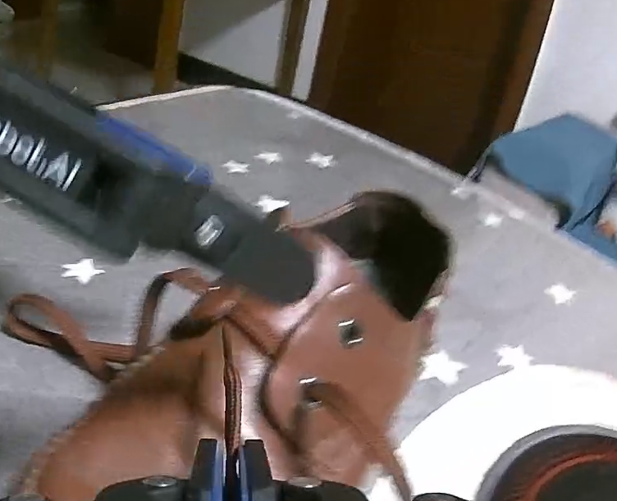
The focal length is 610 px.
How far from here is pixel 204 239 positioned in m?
0.140

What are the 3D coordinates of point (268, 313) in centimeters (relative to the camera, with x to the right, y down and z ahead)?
(-1.4, 2.2, 21.7)

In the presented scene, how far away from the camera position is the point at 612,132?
1833mm

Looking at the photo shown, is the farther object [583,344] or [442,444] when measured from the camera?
[583,344]

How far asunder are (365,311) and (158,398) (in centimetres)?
8.4

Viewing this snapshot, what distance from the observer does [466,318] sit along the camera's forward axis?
0.391 metres

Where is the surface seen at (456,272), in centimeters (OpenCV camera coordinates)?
(11.0, 1.5, 44.2)

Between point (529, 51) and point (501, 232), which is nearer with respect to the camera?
point (501, 232)

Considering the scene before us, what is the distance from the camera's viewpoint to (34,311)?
0.300 metres

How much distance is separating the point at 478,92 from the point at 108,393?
236.0 centimetres

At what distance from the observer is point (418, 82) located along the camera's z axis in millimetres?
2479

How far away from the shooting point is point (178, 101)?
2.107 feet

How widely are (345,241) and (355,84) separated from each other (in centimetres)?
235.3

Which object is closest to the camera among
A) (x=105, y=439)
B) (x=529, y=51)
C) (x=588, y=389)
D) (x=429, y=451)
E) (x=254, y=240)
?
(x=254, y=240)

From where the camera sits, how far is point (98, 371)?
0.273m

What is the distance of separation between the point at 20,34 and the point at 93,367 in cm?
374.7

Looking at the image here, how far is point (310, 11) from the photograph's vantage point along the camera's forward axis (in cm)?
241.1
